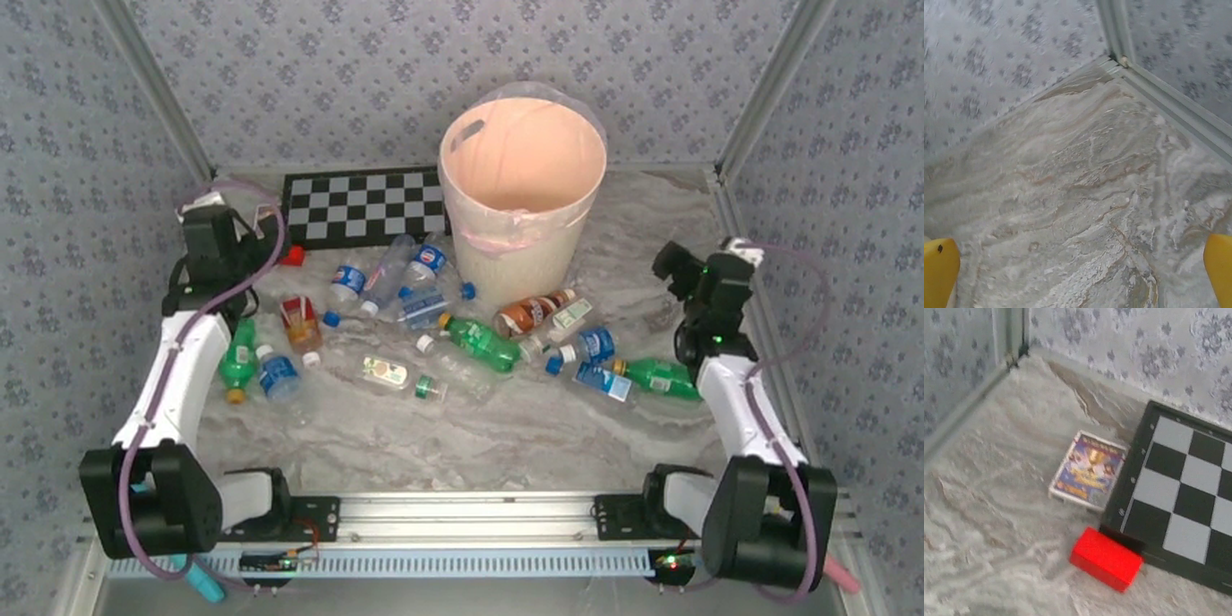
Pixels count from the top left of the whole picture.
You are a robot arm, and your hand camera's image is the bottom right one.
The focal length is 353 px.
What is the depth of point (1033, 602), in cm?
31.0
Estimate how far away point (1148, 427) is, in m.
0.386
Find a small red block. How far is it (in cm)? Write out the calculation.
Location: (1105, 558)
Edge pixels: (1076, 542), (1136, 577)
Apparent span = √((1136 - 1076)² + (577 - 542)²) = 69 px
True span ≈ 6.1 cm
Depth = focal length · true span / apparent span = 353 · 6.1 / 69 = 31.2 cm
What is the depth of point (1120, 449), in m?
0.392
